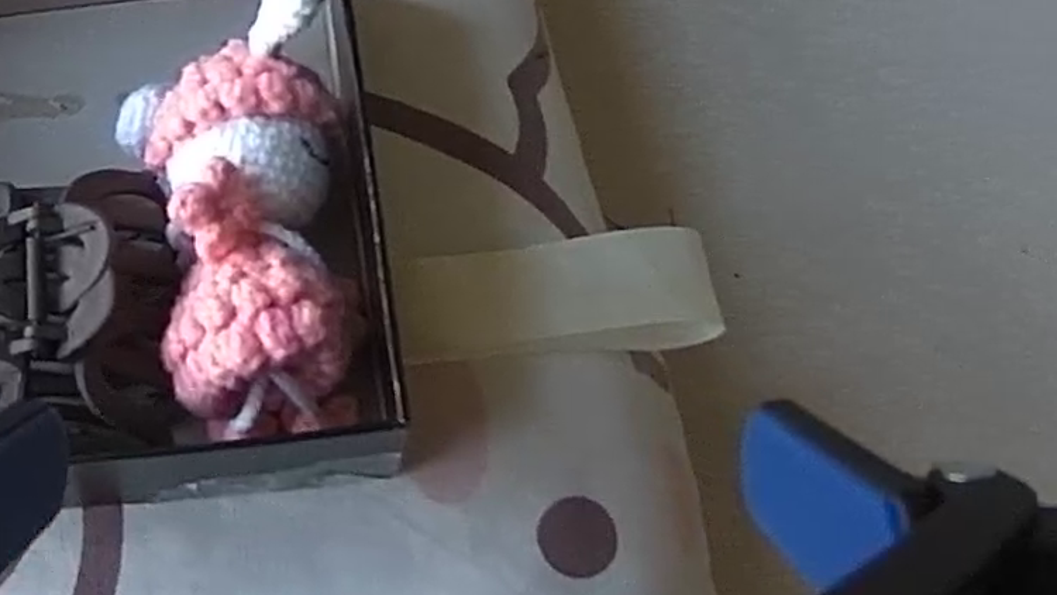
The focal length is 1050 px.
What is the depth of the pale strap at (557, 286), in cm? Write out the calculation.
Real span ≈ 3.3 cm
Endpoints: (554, 242), (562, 350)
Span in the image = √((562 - 554)² + (350 - 242)²) = 108 px
Depth = focal length × real span / span in the image = 1050 × 3.3 / 108 = 32.1 cm
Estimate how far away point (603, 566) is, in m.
0.279
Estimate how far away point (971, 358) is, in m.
0.480
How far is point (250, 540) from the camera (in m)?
0.272
